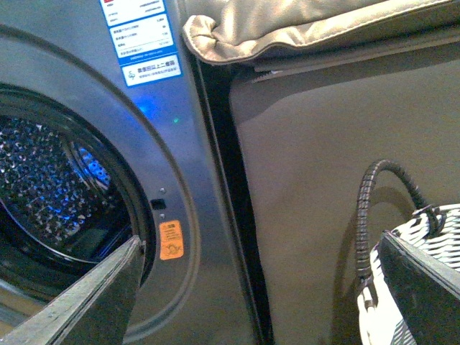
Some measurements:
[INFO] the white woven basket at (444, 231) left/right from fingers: right 235mm
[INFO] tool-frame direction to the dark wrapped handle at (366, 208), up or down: down
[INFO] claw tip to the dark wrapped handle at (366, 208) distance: 181mm
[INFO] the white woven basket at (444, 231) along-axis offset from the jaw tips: 173mm
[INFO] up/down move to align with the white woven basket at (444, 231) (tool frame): down 147mm
